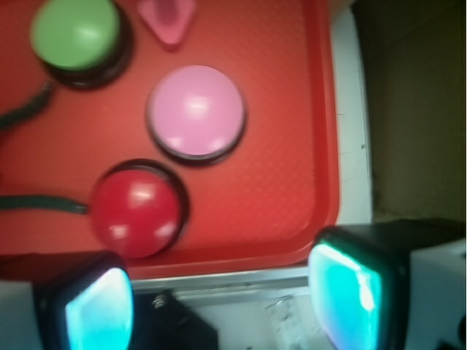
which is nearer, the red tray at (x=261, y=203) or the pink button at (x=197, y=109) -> The pink button, by the look of it.
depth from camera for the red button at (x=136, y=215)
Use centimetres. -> Roughly 18.3 centimetres.
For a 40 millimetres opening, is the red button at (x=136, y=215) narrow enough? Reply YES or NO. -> NO
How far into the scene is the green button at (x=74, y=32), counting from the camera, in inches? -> It's roughly 6.9 inches from the lens.
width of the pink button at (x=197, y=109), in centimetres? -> Approximately 7.3 centimetres.
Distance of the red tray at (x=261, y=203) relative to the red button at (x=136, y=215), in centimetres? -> I get 10.8 centimetres.
